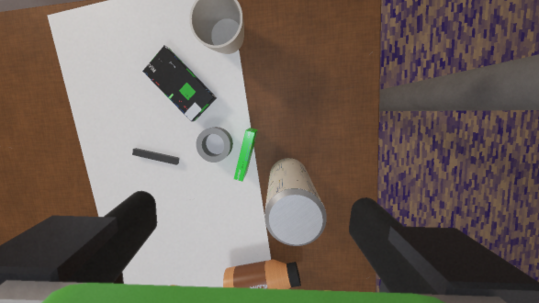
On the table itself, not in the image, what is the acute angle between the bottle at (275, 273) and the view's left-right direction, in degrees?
15

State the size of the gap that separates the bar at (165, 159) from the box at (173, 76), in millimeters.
61

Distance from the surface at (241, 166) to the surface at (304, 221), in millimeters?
116

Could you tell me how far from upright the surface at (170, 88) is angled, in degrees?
90

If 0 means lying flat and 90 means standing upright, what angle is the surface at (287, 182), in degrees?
90

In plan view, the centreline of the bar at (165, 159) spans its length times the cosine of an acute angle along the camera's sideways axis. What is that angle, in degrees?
12

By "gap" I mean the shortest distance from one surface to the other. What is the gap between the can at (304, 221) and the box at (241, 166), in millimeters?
32

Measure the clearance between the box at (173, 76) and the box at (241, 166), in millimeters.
63

